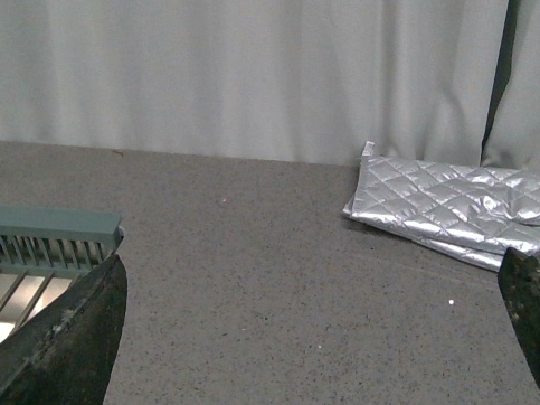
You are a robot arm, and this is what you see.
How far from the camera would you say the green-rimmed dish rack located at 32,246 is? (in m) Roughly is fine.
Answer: 0.50 metres
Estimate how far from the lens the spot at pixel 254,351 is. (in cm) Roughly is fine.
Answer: 40 centimetres
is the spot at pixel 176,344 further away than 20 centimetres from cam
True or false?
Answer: True
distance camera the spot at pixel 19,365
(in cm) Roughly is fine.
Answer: 7 centimetres
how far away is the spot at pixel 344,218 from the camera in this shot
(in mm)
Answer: 559 millimetres
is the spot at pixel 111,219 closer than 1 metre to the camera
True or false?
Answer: True
